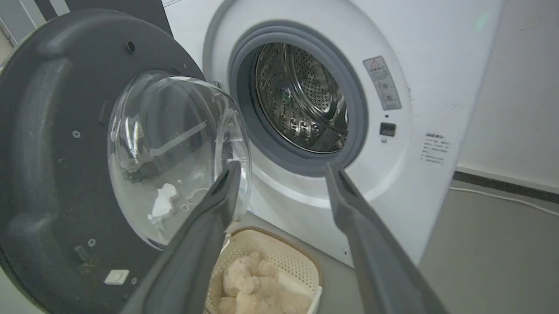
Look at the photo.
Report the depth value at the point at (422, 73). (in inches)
about 9.8 inches

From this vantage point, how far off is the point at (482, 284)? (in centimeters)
about 52.5 centimeters

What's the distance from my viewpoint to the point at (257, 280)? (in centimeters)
about 51.8 centimeters

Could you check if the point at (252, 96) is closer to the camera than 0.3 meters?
no

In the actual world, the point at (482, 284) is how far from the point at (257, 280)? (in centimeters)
about 58.4 centimeters

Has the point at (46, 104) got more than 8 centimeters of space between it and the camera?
yes

